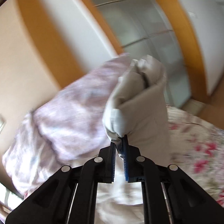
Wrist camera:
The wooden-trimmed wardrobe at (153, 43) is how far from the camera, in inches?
33.1 in
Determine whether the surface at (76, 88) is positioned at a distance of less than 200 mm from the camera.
No
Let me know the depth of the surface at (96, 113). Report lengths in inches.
16.9 in
